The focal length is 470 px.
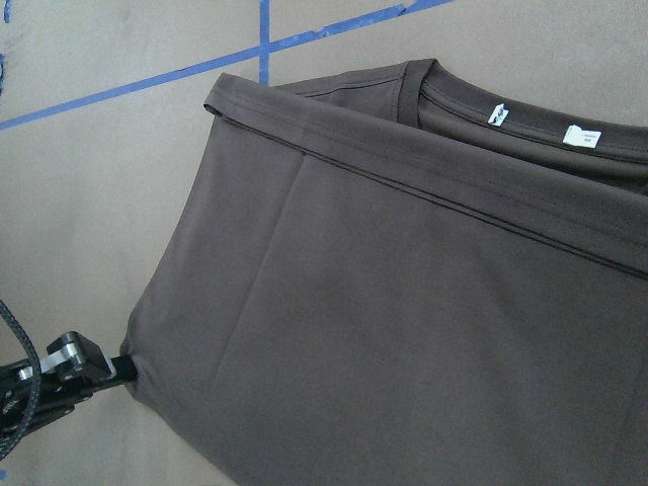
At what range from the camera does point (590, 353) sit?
0.912 ft

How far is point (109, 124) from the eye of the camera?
0.485 meters

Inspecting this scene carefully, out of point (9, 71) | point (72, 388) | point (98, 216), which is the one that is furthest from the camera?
point (9, 71)

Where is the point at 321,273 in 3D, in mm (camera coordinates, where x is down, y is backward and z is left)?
(25, -354, 3)

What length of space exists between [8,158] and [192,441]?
41.0 cm

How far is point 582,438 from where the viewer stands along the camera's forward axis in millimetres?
273

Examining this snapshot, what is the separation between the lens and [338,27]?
383 mm

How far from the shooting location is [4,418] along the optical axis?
309 millimetres

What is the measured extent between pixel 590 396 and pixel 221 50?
1.317ft

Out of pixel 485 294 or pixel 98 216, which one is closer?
pixel 485 294

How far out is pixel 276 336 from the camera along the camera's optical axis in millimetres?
363

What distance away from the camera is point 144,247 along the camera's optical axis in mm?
439

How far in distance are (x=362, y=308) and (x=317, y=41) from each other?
0.224 meters

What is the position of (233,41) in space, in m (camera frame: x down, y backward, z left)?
(-0.184, -0.429, 0.084)

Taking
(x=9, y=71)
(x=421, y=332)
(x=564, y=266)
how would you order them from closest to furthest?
(x=564, y=266) < (x=421, y=332) < (x=9, y=71)

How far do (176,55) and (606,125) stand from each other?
0.378 m

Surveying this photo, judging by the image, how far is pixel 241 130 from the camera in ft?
1.334

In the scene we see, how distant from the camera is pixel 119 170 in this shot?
1.533ft

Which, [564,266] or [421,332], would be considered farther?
[421,332]

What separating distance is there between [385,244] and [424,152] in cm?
7.1

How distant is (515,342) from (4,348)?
51.0 cm

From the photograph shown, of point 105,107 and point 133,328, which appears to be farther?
point 105,107

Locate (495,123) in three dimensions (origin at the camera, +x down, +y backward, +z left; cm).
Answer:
(-7.9, -31.4, -11.4)
